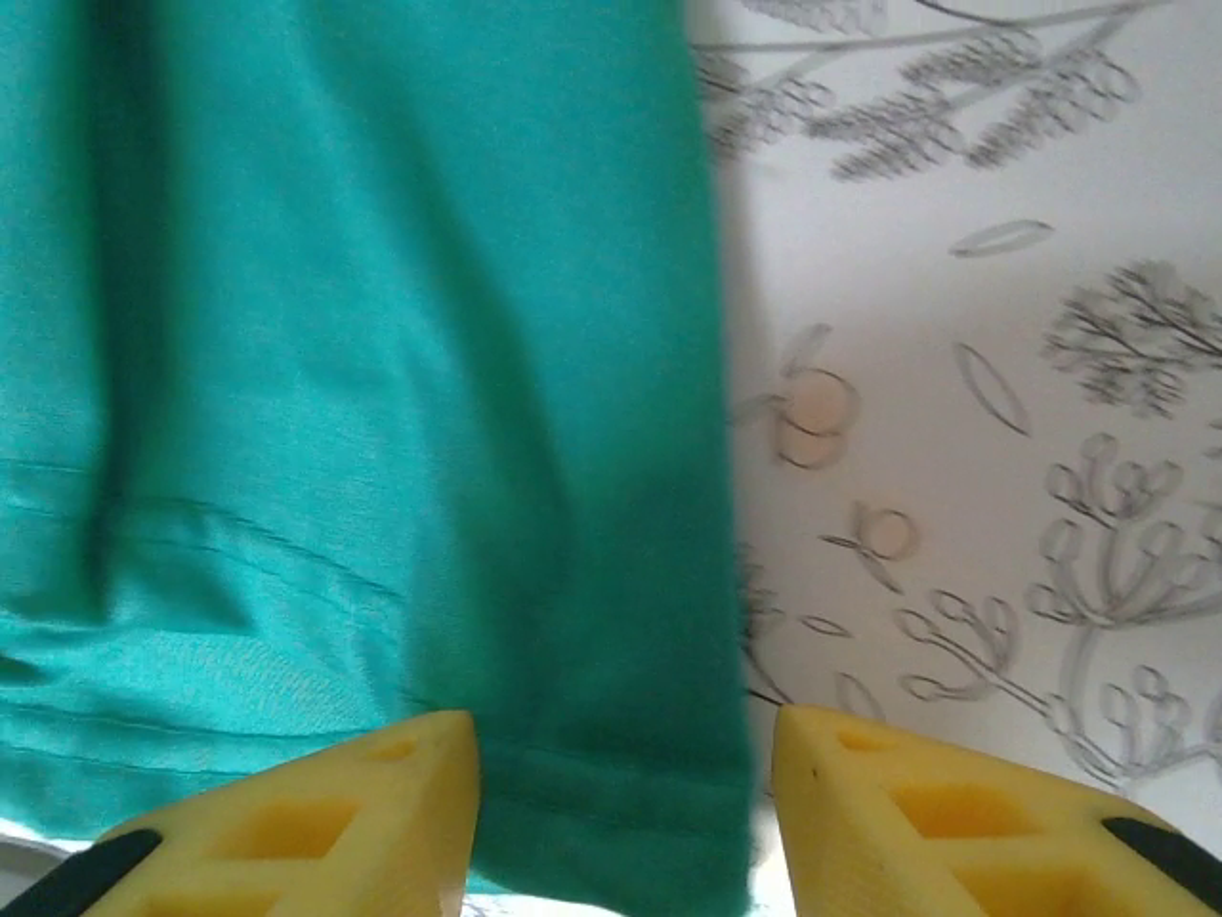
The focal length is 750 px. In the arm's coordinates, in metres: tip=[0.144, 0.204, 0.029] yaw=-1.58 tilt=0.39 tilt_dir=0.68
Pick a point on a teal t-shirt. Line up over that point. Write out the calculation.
Teal t-shirt: at (363, 434)
Going straight down, the gripper lands at: (648, 694)
Offset right in the picture ≈ -0.043 m
Offset up in the picture ≈ 0.037 m
Picture right, in the arm's axes = (cos(yaw), sin(yaw)) = (cos(-1.58), sin(-1.58)) = (-0.009, -1.000)
Picture up, in the arm's axes = (-sin(yaw), cos(yaw)) = (1.000, -0.009)
Move = offset right * picture right + offset up * picture up = -0.043 * (-0.009, -1.000) + 0.037 * (1.000, -0.009) = (0.037, 0.043) m
New position = tip + move = (0.144, 0.204) + (0.037, 0.043) = (0.181, 0.247) m
Length of the move = sqrt(0.037^2 + 0.043^2) = 0.057 m
Lined up already (within 0.02 m)? 0.057 >= 0.02, so no
